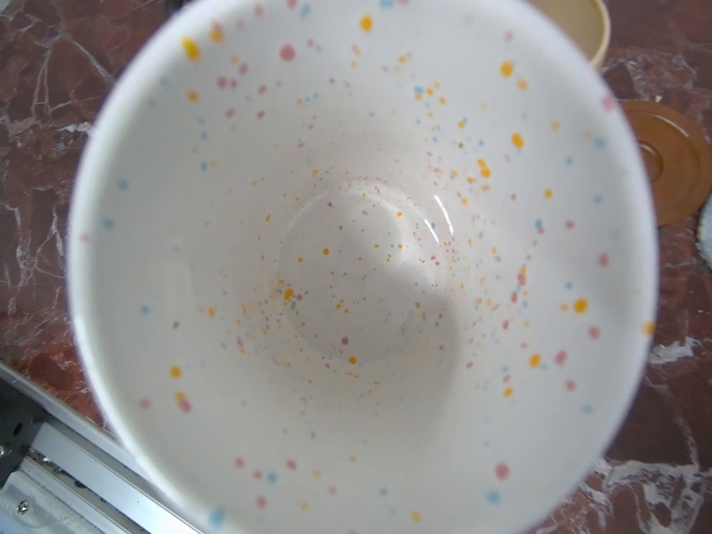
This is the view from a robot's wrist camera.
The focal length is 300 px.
- distance from camera to the surface at (32, 375) (centimeters)?
- 30.5cm
- Which one is closer up, the surface at (41, 70) or the surface at (696, 74)?
- The surface at (696, 74)
- Which one is closer to the lens, the surface at (13, 271) or the surface at (105, 499), in this image?
- The surface at (105, 499)
- How far is the surface at (50, 275) from where the picture was taken (centimeters)?
- 32.4cm
- Range to the surface at (419, 219) (centimeters)?
- 11.9cm
- Please give distance of the surface at (105, 499) from the surface at (50, 275). Answer in centimeters.
- 21.5cm
- What's the spatial distance between the surface at (419, 219) and the surface at (41, 70) (centimeters)?
- 53.2cm
